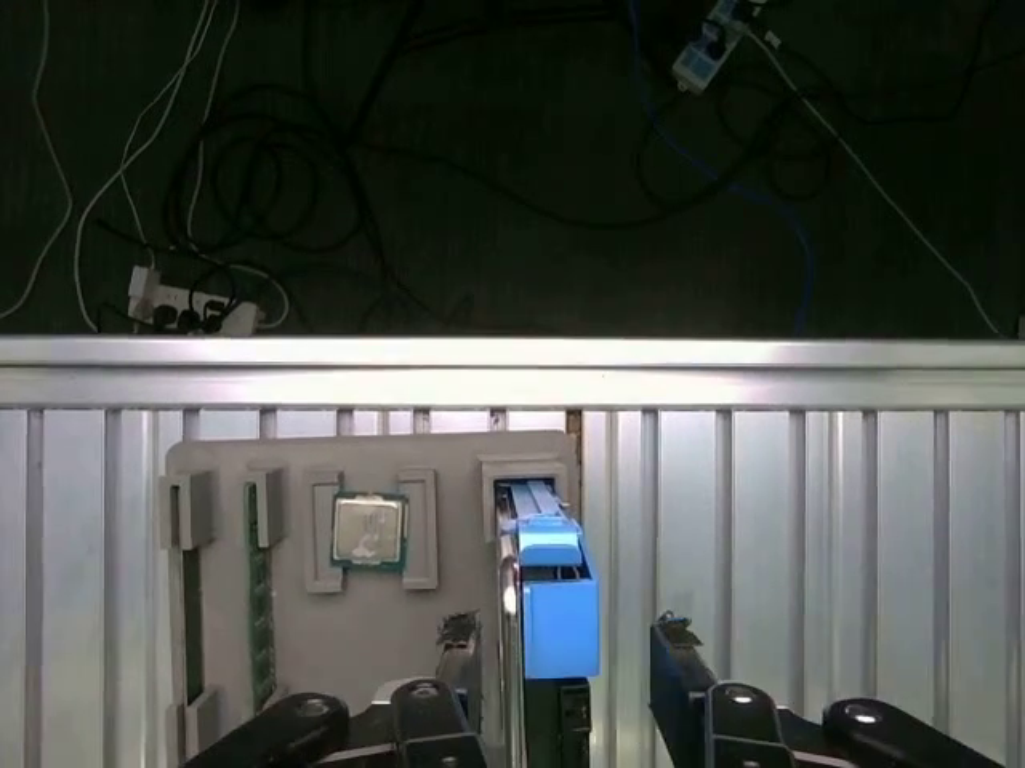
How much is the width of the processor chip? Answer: 3.5 cm.
